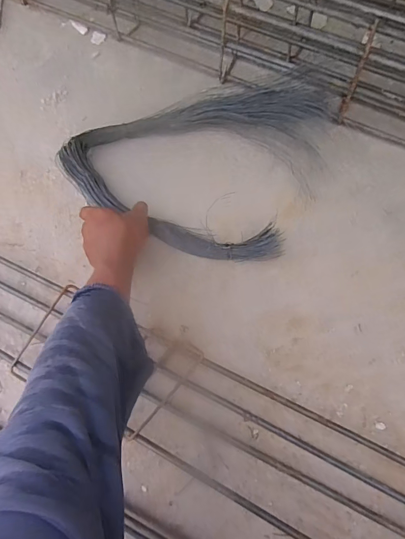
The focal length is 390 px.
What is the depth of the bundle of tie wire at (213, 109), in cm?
65.9
